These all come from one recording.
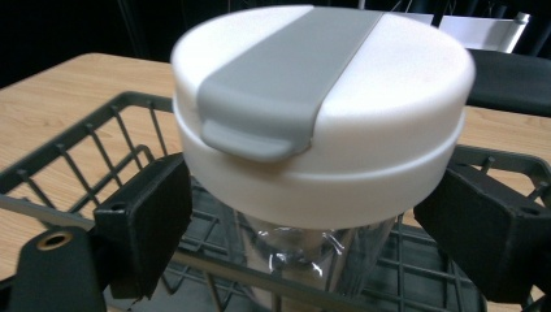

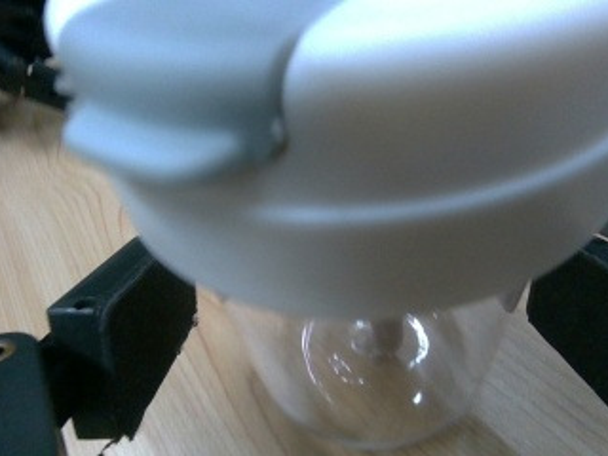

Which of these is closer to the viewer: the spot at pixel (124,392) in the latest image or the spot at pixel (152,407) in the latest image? the spot at pixel (124,392) in the latest image
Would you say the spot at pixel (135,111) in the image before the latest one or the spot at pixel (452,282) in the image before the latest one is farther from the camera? the spot at pixel (135,111) in the image before the latest one
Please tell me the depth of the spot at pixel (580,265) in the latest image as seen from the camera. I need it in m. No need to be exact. 0.07 metres
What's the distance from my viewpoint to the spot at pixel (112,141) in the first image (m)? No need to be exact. 0.31 metres
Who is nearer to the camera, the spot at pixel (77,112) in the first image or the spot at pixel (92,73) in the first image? the spot at pixel (77,112) in the first image
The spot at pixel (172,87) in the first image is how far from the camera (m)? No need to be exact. 0.41 metres
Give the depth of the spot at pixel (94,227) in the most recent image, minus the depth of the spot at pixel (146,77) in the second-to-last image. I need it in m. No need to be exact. -0.23 metres
